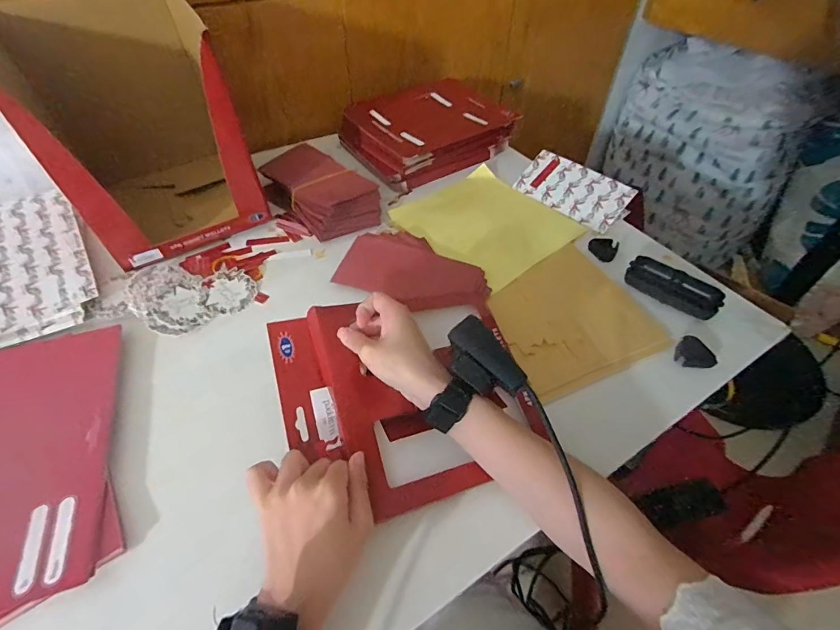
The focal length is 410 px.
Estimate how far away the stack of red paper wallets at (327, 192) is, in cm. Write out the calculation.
Edge pixels: (286, 150), (370, 228)
Physical size ≈ 17.6 cm
Size in the image = √((370 − 286)² + (228 − 150)²) = 115 px
Distance = focal length × physical size / size in the image = 410 × 17.6 / 115 = 62.7 cm
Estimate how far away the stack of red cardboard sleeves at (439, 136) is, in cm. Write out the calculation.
Edge pixels: (358, 160), (496, 104)
Physical size ≈ 27.3 cm
Size in the image = √((496 − 358)² + (160 − 104)²) = 149 px
Distance = focal length × physical size / size in the image = 410 × 27.3 / 149 = 75.1 cm
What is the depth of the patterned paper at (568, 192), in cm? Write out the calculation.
Edge pixels: (528, 167), (625, 215)
Physical size ≈ 17.5 cm
Size in the image = √((625 − 528)² + (215 − 167)²) = 108 px
Distance = focal length × physical size / size in the image = 410 × 17.5 / 108 = 66.4 cm
